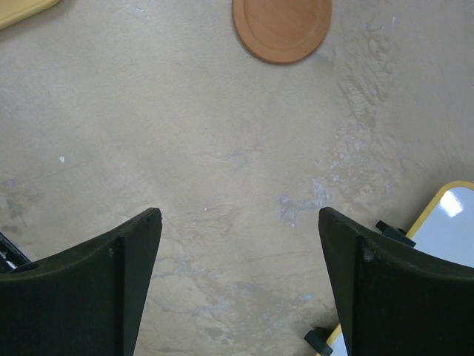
Prompt: What is the depth value of the yellow tray at pixel 20,12? Roughly is fine. Reply in plain English.
Response: In camera coordinates, the yellow tray at pixel 20,12 has a depth of 237 millimetres.

Prompt: To center the gripper on the yellow tray at pixel 20,12, go left or right? Reply in plain English.
Response: To center on the yellow tray at pixel 20,12, the arm must translate left.

